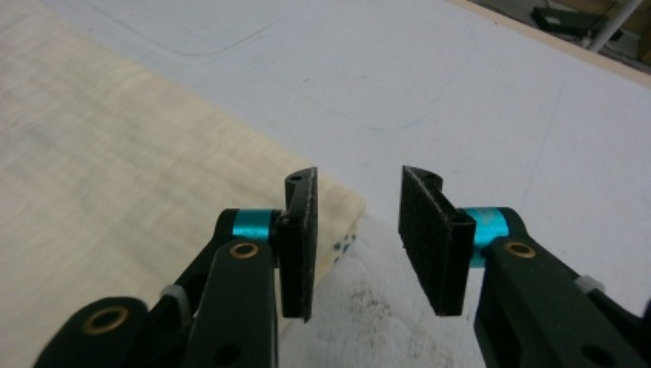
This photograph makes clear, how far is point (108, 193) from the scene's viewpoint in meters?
0.150

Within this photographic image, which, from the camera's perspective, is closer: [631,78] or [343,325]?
[343,325]

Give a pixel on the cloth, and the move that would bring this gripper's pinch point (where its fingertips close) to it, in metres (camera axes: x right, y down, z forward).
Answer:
(115, 154), offset (-0.112, -0.021, 0.051)

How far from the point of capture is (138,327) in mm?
50

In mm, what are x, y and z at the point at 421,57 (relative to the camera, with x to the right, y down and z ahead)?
(72, -95, 250)

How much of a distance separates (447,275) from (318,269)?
70 millimetres

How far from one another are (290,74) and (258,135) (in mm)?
69

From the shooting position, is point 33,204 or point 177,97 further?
point 177,97

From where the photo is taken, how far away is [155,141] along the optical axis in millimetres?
170

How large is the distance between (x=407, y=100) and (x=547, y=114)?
0.100 meters

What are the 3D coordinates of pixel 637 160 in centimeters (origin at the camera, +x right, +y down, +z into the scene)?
(20.0, -1.5, 21.2)

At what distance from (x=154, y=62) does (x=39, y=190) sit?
103 millimetres

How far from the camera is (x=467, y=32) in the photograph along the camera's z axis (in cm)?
28.2

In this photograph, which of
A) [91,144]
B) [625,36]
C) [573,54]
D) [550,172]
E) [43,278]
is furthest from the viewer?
[625,36]

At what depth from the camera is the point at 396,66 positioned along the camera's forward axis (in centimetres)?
23.9

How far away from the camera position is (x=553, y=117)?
8.96 inches

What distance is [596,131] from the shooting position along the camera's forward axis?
0.225 metres

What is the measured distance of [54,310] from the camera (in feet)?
0.393
